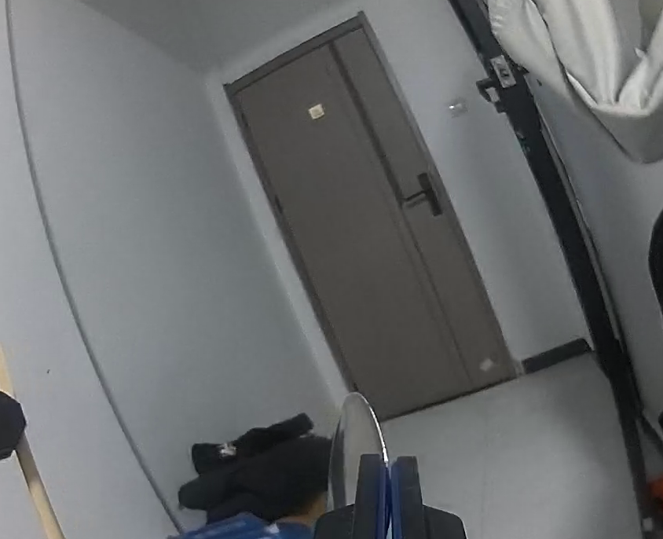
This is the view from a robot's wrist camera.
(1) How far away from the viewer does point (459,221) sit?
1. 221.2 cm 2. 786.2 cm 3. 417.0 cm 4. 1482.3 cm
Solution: 1
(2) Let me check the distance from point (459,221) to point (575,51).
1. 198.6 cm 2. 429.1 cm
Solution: 1
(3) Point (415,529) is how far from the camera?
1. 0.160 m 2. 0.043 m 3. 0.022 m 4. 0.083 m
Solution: 4
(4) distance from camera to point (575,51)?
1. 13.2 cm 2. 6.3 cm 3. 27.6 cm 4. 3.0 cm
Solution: 3
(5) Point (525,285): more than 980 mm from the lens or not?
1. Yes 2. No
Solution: 1
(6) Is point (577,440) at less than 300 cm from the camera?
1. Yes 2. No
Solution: 1
